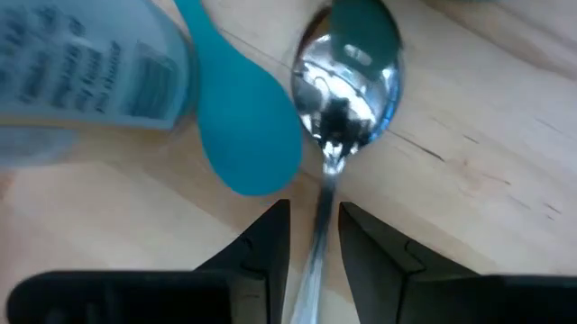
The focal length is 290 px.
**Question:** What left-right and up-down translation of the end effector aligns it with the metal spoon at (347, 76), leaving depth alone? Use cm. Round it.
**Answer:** Move 1 centimetre right and 5 centimetres up to align with the metal spoon at (347, 76).

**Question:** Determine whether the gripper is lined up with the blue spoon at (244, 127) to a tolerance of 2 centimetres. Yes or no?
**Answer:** no

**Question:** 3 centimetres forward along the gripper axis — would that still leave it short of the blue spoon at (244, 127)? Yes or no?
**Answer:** no

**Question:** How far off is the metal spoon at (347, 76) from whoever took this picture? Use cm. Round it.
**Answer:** I'd say 11 centimetres.

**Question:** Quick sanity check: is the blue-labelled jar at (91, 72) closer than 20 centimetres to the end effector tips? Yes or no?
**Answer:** yes

